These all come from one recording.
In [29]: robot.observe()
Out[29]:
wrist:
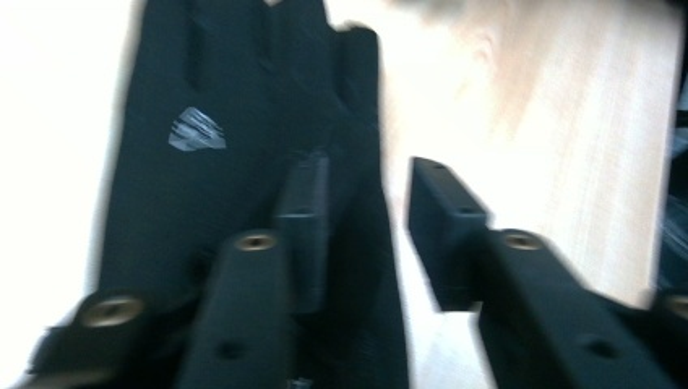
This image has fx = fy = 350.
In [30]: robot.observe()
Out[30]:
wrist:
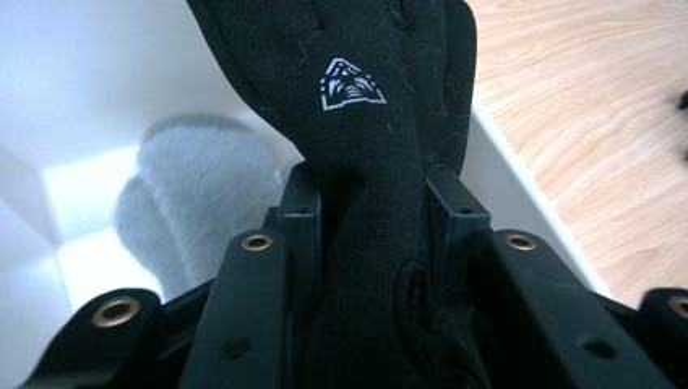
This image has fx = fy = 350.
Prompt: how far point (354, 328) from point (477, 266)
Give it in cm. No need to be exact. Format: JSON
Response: {"result_cm": 3}

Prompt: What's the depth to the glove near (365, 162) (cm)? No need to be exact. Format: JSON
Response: {"result_cm": 9}

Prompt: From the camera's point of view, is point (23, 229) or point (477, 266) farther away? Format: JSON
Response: {"result": "point (23, 229)"}

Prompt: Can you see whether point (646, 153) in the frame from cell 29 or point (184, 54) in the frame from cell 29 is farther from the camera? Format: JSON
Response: {"result": "point (646, 153) in the frame from cell 29"}

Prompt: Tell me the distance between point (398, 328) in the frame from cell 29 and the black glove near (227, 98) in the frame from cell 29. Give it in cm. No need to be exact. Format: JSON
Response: {"result_cm": 12}

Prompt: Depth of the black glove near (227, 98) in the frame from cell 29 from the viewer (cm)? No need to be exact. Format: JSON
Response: {"result_cm": 16}

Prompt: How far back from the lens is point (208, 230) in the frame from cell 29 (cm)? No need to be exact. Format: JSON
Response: {"result_cm": 12}

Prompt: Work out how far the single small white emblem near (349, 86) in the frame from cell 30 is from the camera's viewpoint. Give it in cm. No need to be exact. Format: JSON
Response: {"result_cm": 9}

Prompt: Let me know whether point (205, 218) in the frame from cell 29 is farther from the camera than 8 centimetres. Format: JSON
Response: {"result": true}

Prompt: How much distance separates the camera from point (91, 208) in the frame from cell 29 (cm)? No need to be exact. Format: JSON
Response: {"result_cm": 13}

